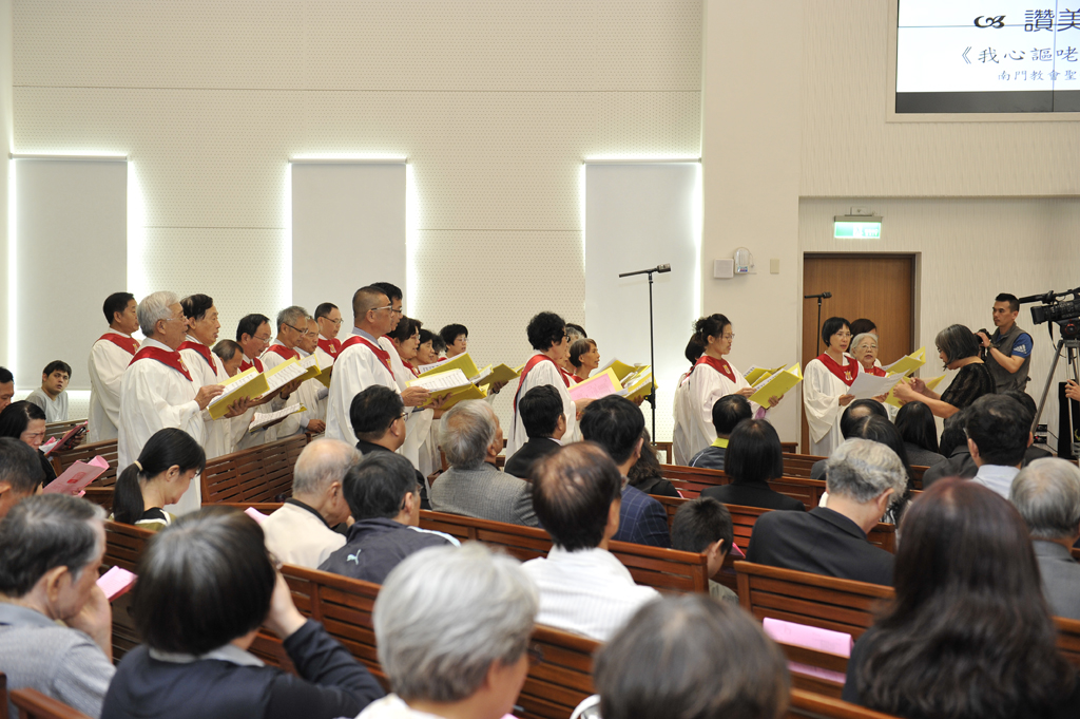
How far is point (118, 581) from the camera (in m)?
2.061
